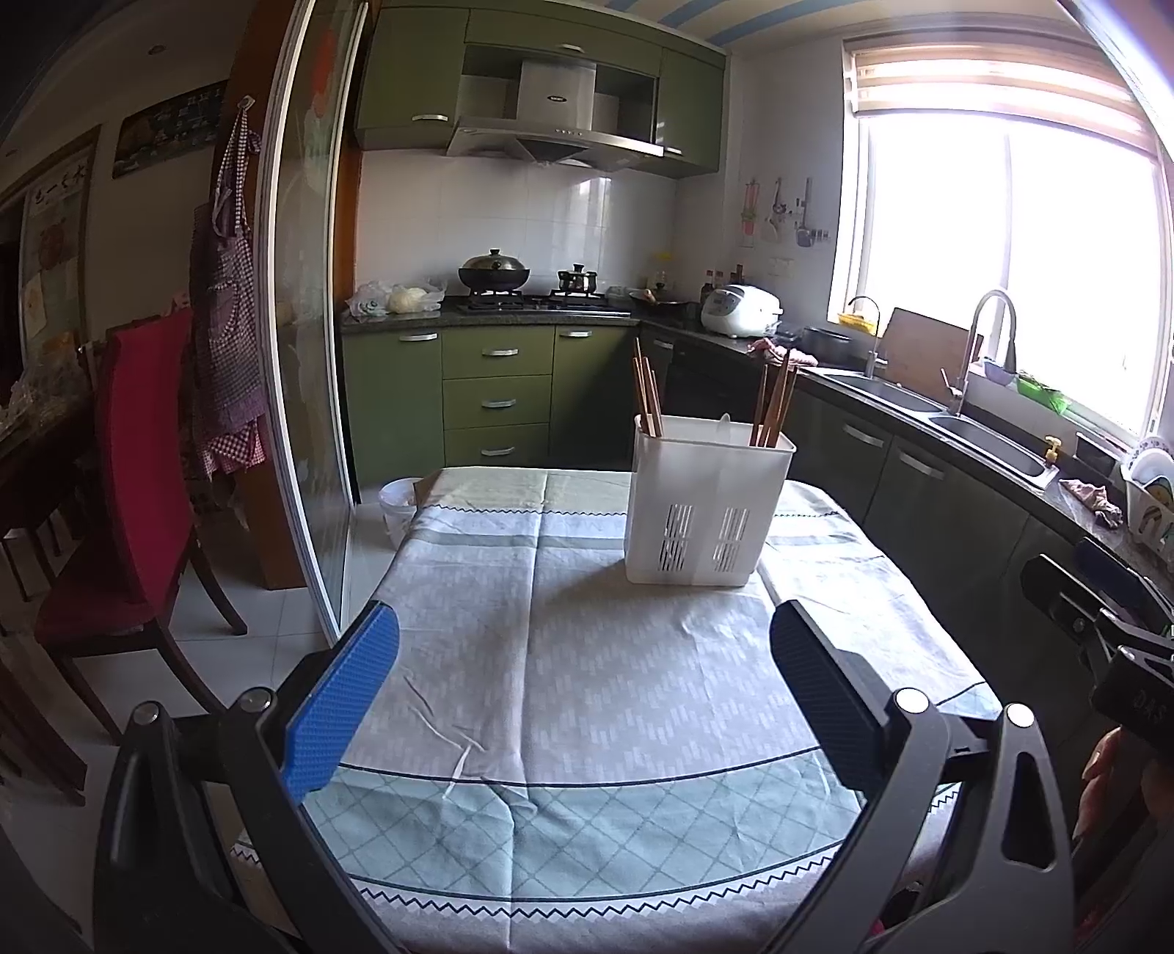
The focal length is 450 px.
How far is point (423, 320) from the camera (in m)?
1.596
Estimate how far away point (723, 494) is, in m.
0.392
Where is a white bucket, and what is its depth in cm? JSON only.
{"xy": [397, 498], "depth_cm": 163.6}
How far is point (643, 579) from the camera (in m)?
0.443
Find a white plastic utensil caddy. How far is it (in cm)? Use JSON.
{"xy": [703, 494], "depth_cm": 39.3}
